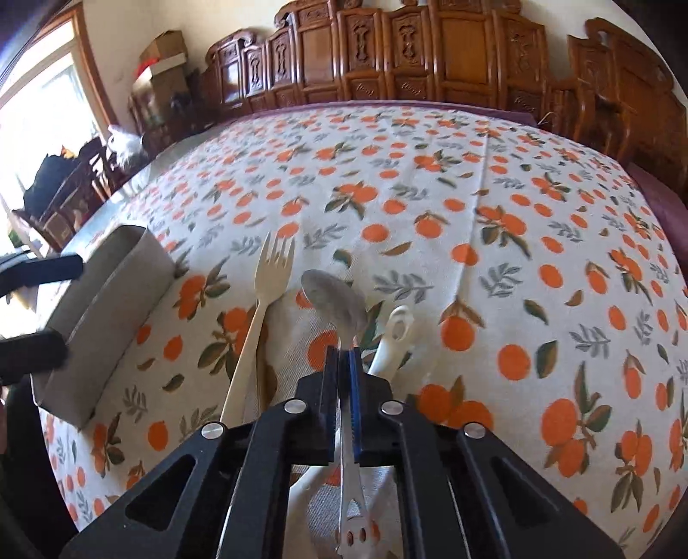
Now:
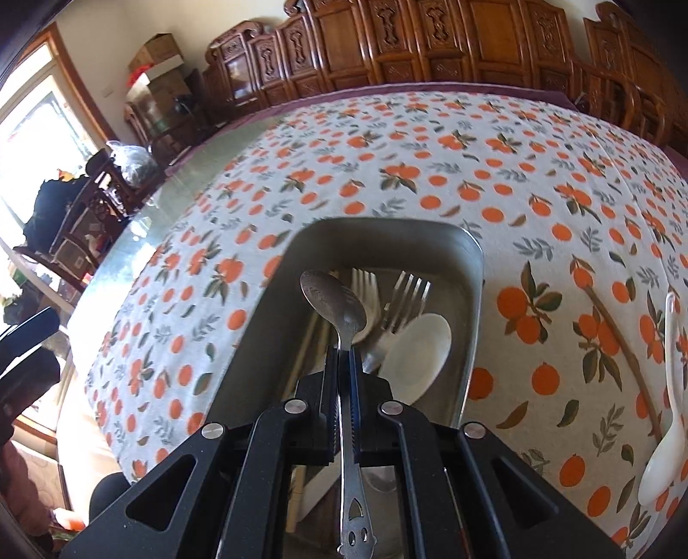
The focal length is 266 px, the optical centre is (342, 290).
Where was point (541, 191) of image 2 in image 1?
[312, 192]
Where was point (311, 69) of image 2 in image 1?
[289, 82]
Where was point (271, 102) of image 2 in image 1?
[254, 109]
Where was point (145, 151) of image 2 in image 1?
[139, 140]
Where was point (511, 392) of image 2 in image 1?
[152, 347]
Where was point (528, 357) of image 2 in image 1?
[173, 327]
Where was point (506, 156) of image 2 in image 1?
[318, 162]
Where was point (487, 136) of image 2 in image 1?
[325, 146]
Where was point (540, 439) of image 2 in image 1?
[150, 389]
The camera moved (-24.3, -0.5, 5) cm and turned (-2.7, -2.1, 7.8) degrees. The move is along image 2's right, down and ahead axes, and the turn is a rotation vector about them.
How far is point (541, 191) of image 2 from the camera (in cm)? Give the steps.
In image 1: (312, 192)
Lens distortion: too large to triangulate
Depth ≈ 20.6 cm
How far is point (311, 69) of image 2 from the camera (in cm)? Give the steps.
In image 1: (289, 82)
Lens distortion: too large to triangulate
Depth ≈ 100.2 cm
